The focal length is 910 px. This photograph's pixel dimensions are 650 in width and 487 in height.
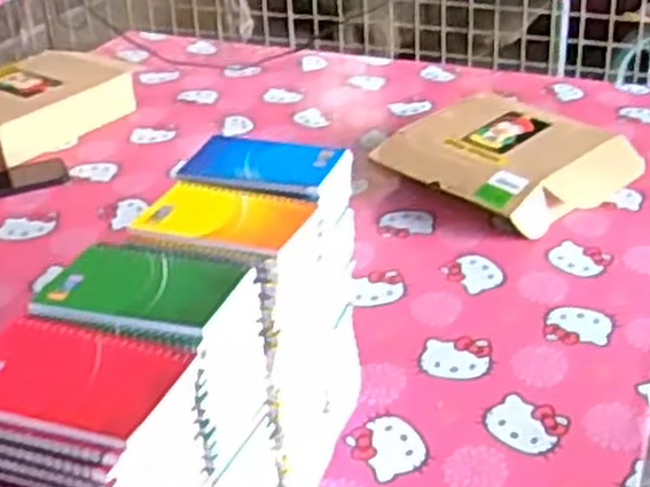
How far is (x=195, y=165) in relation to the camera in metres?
0.828

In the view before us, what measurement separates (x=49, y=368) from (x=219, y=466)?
153 millimetres

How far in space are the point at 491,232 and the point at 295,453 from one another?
21.53 inches

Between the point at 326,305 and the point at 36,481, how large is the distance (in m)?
0.342

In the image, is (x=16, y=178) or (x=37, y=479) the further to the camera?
(x=16, y=178)

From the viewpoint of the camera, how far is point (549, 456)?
0.886m

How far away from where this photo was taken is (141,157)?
156.3cm

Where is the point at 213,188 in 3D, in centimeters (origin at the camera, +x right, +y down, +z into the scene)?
(-9.3, -4.7, 78.6)

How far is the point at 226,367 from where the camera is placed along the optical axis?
65.7cm

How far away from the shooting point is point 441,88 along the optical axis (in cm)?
174.0

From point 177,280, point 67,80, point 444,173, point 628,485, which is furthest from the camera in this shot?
point 67,80

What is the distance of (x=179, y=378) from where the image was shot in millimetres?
587

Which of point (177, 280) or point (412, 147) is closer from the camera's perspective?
point (177, 280)

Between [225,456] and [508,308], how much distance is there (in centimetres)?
52.1

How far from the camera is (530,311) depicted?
109.3cm

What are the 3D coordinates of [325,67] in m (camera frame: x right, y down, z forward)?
(0.003, -0.369, 1.891)

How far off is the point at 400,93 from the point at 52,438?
4.225ft

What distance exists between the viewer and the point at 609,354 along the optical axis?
39.59 inches

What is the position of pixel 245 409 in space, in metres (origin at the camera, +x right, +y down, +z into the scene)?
(-0.058, 0.126, 0.704)

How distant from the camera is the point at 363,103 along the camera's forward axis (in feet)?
5.588

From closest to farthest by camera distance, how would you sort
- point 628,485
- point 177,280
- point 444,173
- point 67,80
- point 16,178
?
1. point 177,280
2. point 628,485
3. point 444,173
4. point 16,178
5. point 67,80

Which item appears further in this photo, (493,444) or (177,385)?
(493,444)

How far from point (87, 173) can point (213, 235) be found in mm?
828
